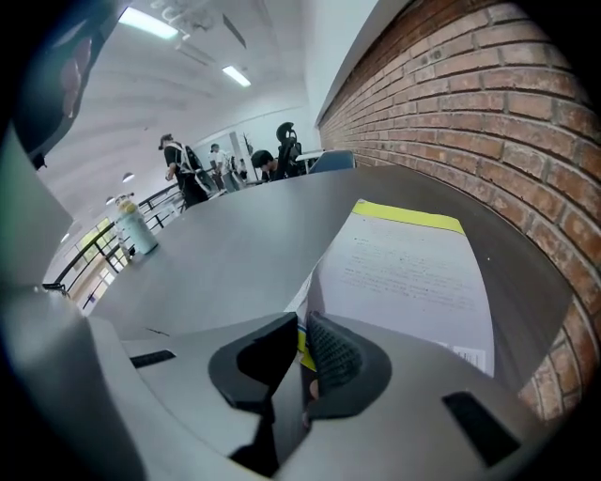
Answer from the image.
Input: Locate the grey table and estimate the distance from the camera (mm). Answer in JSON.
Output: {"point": [217, 253], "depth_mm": 235}
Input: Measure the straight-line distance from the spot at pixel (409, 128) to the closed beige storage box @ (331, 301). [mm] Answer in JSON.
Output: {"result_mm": null}
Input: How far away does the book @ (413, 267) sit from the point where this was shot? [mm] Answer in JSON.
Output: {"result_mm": 128}
